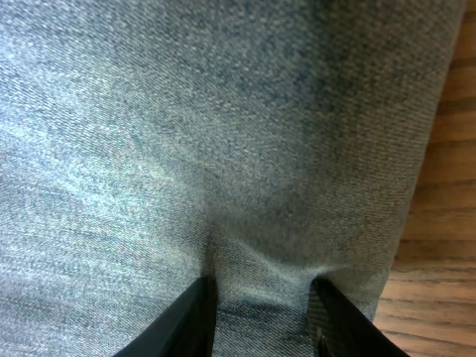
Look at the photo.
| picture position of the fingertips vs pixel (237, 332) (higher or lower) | Higher. |
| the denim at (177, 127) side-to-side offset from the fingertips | 0.020 metres to the left. |
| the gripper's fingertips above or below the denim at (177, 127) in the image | Below. |
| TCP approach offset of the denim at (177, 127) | 0.005 metres. |
